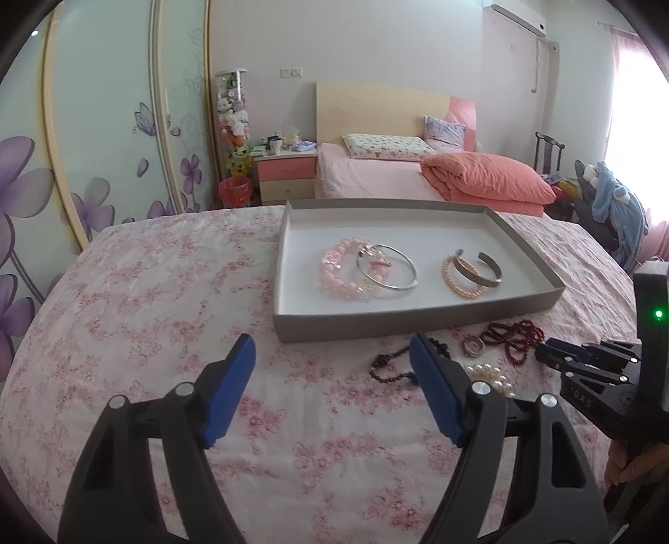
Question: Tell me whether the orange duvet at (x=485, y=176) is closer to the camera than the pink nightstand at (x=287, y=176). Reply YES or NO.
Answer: YES

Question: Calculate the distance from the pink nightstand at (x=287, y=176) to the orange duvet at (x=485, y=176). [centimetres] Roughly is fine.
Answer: roughly 136 cm

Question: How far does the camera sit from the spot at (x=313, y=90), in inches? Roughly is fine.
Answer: roughly 67 in

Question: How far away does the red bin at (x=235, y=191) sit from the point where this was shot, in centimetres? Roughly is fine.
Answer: roughly 171 cm

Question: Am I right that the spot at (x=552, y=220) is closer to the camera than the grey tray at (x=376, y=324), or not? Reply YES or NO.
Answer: NO

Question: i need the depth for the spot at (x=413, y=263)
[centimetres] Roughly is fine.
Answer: roughly 29 cm

